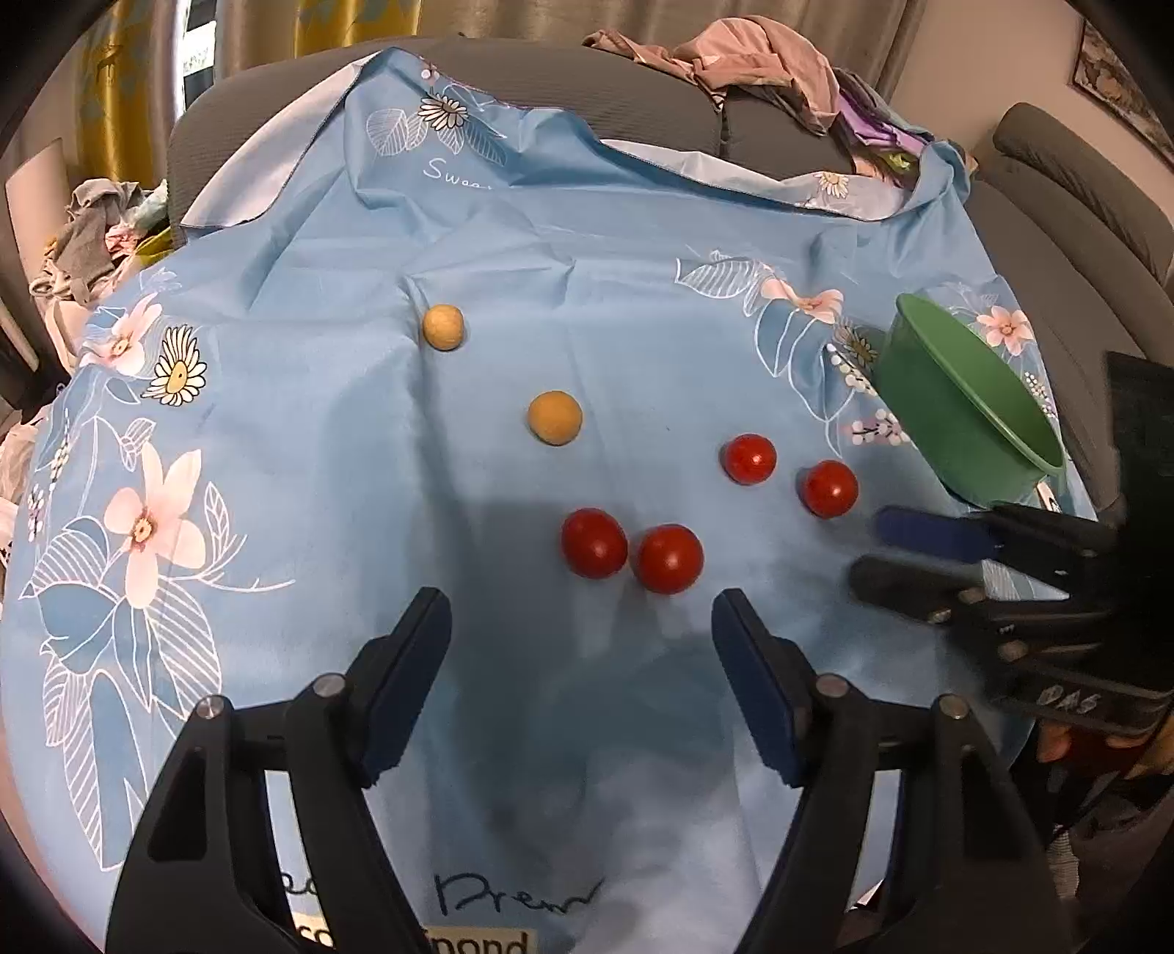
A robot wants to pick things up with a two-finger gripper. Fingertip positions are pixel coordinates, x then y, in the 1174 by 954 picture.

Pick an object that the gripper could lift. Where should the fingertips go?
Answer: [[553, 475], [554, 386]]

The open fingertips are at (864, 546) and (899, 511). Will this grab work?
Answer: No

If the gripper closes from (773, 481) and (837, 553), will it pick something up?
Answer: No

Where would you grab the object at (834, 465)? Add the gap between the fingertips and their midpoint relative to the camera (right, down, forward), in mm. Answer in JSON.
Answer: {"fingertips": [[790, 467], [853, 531]], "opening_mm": 52, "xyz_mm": [130, 11, 225]}

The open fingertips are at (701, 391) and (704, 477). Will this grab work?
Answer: No

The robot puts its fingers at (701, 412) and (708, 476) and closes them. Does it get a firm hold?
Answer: No

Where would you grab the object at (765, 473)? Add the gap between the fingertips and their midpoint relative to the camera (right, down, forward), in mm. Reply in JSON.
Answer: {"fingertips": [[702, 470], [786, 469]], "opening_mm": 54, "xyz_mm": [84, -6, 229]}

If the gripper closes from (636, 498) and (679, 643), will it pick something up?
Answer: Yes

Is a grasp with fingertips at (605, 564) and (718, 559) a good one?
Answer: No

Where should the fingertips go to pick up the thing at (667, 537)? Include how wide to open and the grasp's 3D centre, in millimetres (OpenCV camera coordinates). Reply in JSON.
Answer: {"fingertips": [[660, 511], [672, 625]], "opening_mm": 55, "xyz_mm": [33, 36, 186]}

